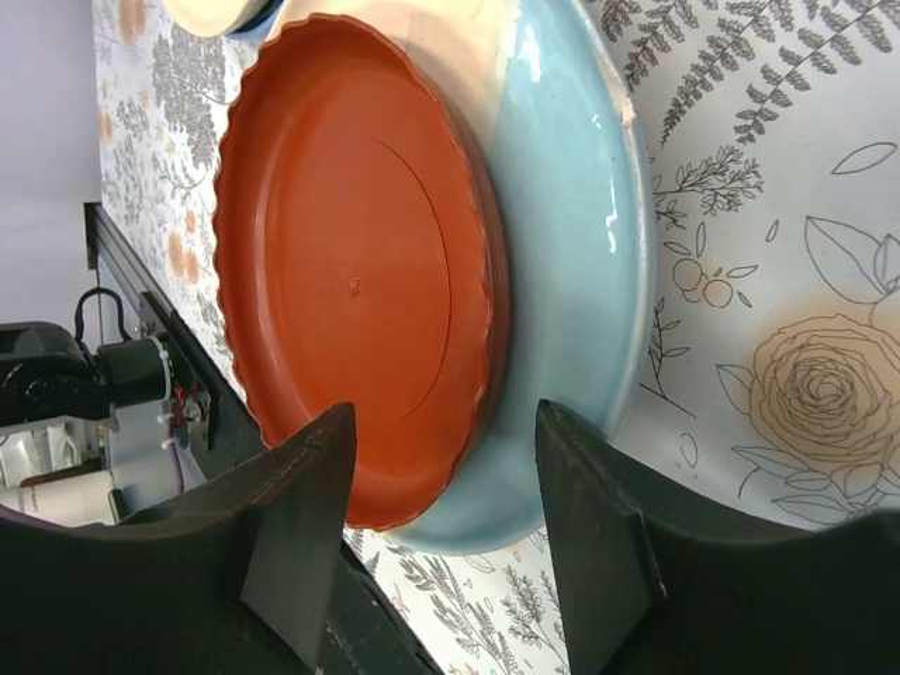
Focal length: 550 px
**Question:** Could you tell me how far to the left or right the plate at column 360, row 253 is from the fingers?
**Answer:** It's 1.2 inches left.

**Question:** Tell me the along-axis distance from the gripper's tips to the plate at column 360, row 253.
**Answer:** Still 2.9 inches.

